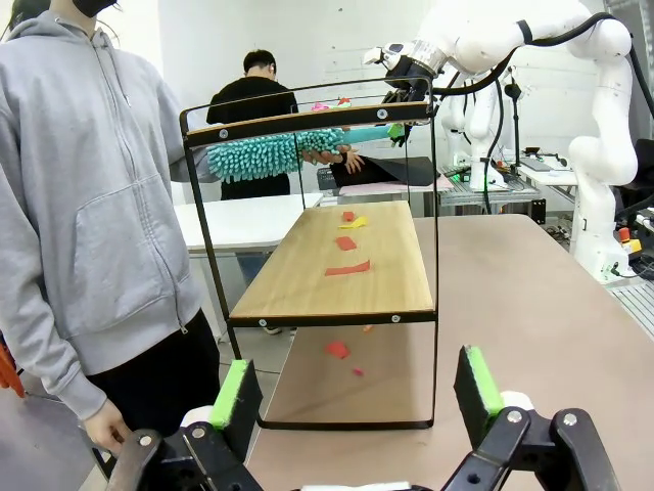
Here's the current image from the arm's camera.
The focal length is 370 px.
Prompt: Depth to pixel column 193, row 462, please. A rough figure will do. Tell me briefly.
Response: Maybe 9 centimeters.

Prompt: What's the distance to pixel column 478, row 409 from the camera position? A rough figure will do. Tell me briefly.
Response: 11 centimeters from the camera.

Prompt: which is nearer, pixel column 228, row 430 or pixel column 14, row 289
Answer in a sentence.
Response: Pixel column 228, row 430 is nearer the lens.

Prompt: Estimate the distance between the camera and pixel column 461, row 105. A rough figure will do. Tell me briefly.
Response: Approximately 230 centimeters.

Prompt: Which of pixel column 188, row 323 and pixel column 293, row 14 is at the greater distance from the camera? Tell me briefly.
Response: Farther: pixel column 293, row 14

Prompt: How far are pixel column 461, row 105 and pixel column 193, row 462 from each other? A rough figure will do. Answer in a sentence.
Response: I get 265 centimeters.

